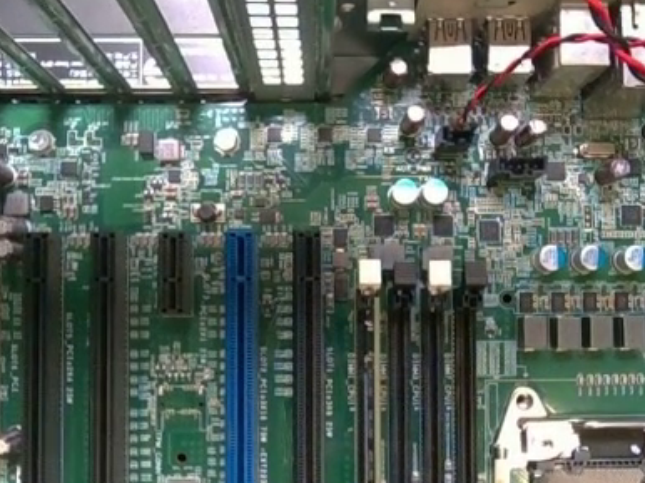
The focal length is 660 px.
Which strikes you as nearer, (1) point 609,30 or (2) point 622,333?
(1) point 609,30

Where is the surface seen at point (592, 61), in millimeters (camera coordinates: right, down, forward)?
(76, -51, 189)

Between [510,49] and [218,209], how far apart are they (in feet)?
0.334

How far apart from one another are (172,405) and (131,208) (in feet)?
0.209

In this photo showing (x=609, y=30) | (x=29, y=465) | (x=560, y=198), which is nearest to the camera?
(x=609, y=30)

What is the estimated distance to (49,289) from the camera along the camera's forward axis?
203 millimetres

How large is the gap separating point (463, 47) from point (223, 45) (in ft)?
0.239

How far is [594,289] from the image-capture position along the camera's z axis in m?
0.208

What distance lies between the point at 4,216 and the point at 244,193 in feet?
0.242

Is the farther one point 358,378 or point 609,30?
point 358,378

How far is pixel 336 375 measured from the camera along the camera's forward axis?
20.4cm

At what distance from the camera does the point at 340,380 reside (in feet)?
0.668

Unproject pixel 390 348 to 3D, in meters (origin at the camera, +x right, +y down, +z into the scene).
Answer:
(0.021, 0.034, 0.204)

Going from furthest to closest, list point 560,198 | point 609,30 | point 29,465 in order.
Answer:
point 560,198 → point 29,465 → point 609,30

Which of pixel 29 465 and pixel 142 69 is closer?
pixel 29 465

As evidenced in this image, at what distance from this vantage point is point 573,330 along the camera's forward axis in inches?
7.97

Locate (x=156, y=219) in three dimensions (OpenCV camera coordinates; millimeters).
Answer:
(-53, -7, 210)

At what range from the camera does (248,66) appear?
0.621 feet

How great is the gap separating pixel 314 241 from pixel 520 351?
74 mm

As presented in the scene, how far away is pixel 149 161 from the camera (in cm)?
21.3

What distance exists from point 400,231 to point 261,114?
58 mm

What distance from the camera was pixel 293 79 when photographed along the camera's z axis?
0.650 feet

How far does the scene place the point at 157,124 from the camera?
215mm
